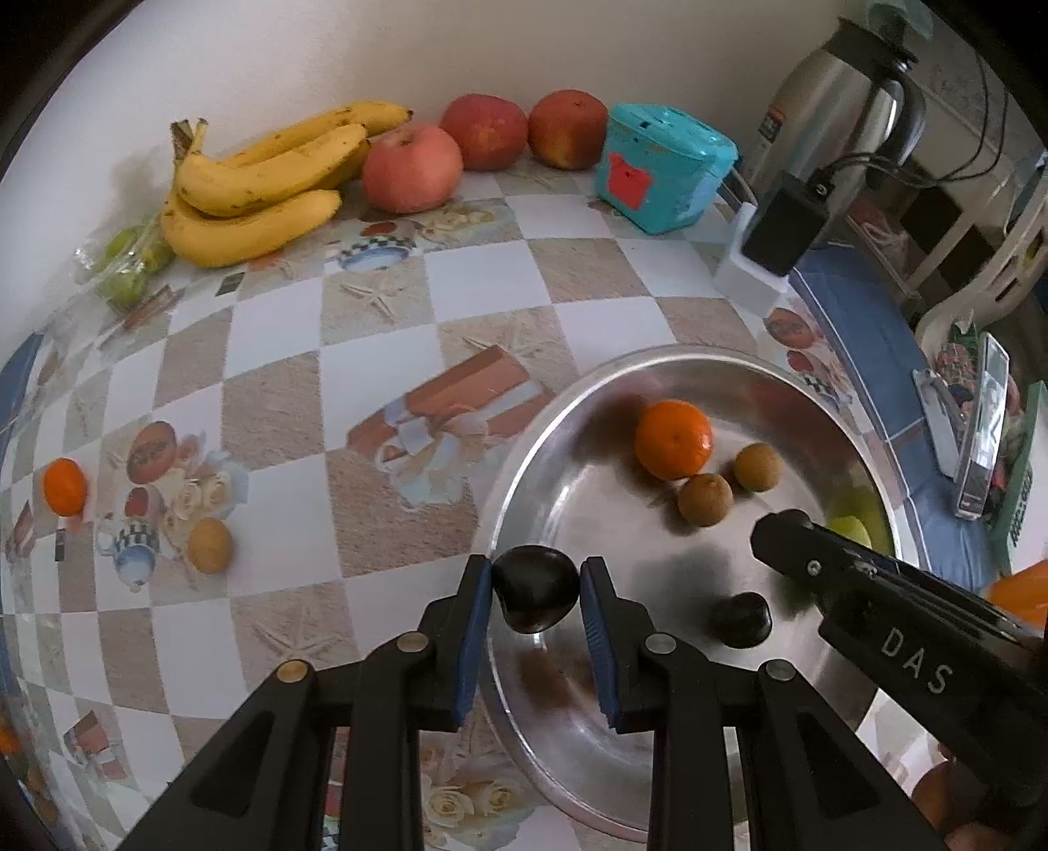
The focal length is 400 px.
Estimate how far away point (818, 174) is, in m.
0.15
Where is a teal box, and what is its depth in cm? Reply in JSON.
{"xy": [663, 167], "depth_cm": 20.4}
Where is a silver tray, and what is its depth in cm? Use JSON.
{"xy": [569, 489], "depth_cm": 17.9}
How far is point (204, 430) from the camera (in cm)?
17.4
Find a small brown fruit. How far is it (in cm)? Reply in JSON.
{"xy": [704, 501], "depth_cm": 16.8}
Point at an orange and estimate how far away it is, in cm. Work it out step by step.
Position in the image: (674, 435)
Edges: (655, 476), (691, 404)
Span in the image = sqrt((691 - 655)^2 + (476 - 404)^2) = 80 px
Real span ≈ 3.6 cm
Depth = focal length * real span / span in the image = 400 * 3.6 / 80 = 18.0 cm
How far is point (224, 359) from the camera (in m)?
0.19
